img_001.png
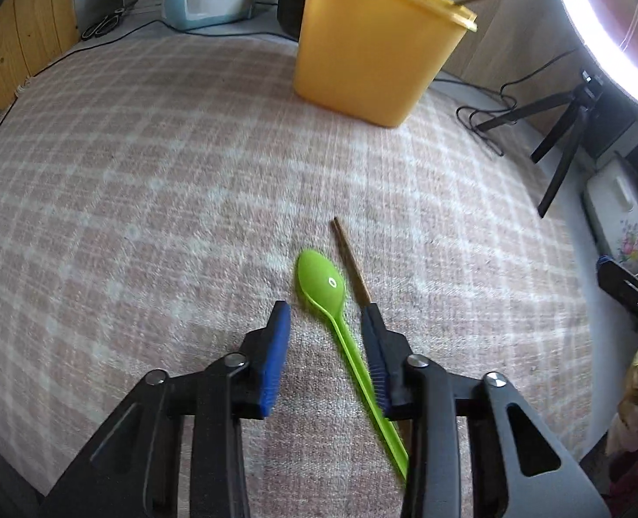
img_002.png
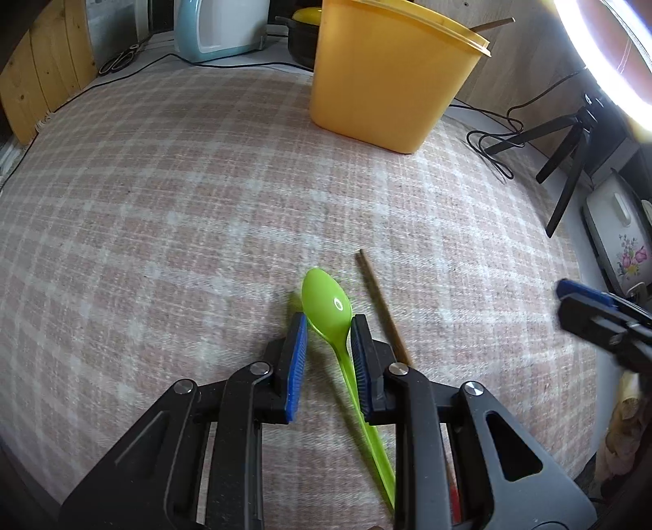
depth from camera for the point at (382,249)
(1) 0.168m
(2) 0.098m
1
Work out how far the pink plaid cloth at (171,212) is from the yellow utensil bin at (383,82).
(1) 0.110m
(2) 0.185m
2
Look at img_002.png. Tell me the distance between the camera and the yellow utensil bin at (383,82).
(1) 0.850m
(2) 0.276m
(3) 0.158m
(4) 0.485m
3
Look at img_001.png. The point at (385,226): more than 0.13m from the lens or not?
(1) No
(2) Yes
2
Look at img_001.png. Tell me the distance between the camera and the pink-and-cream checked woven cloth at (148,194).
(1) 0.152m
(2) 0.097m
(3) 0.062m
1
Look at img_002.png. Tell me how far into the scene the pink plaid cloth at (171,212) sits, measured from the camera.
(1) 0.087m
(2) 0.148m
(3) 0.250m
2
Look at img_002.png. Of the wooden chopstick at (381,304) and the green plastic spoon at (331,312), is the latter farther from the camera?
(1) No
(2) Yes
1
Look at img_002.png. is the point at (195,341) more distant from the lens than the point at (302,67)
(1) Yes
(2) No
2
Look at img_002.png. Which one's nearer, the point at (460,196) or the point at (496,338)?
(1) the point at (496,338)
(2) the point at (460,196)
1
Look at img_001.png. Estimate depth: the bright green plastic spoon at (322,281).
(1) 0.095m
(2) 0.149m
2
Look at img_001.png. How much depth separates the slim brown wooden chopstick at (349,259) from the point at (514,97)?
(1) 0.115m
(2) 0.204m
2
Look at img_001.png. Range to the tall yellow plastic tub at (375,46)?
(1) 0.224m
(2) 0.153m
2
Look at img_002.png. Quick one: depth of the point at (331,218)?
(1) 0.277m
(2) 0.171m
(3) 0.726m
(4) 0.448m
2
